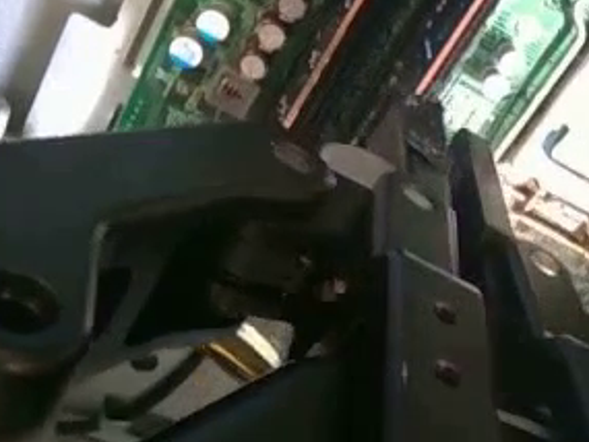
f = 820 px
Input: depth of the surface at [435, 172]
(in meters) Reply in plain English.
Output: The surface at [435, 172] lies at roughly 0.130 m from the camera.
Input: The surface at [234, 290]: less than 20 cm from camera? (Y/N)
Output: Y.
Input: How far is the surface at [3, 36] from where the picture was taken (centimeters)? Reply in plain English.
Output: The estimated depth of the surface at [3, 36] from the camera is 23.1 cm.
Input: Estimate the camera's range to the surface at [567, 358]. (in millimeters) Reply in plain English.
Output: The depth of the surface at [567, 358] is 91 mm.
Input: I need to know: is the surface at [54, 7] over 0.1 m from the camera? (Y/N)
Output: Y.
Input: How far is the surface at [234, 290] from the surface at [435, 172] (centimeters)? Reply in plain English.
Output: Straight-line distance, the surface at [234, 290] to the surface at [435, 172]: 4.1 cm.
